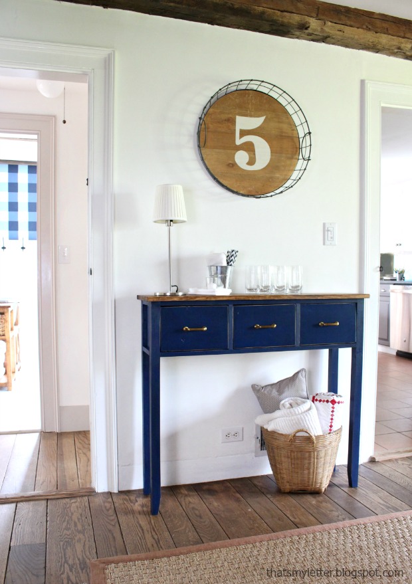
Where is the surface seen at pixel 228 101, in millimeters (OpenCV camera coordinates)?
(106, -911, 2387)

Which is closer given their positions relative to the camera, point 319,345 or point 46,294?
point 319,345

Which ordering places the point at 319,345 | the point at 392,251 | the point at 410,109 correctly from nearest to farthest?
the point at 319,345, the point at 410,109, the point at 392,251

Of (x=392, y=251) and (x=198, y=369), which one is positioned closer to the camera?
(x=198, y=369)

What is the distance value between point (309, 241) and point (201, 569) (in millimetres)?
1582

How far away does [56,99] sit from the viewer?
3.18 meters

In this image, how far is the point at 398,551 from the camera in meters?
1.74

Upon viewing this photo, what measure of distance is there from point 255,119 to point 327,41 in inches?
22.2

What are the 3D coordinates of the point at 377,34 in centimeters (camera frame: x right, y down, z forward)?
(86, -130, 252)

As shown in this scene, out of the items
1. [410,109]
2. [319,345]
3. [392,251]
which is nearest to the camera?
[319,345]

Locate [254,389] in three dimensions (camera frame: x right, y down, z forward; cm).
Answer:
(23, 47, 239)

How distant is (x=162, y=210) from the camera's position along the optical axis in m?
2.14

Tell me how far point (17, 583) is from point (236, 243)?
1629mm

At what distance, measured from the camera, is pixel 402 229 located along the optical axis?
7.08 metres

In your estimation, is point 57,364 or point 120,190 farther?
point 57,364

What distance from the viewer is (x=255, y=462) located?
2.47 meters

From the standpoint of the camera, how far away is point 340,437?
2281 mm

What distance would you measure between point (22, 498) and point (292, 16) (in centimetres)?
250

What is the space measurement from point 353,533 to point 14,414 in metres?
2.66

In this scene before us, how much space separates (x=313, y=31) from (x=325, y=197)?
797 millimetres

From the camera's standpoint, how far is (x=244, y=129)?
2418 mm

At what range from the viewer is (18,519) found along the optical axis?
2004 millimetres

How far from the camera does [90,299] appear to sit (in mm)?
2279
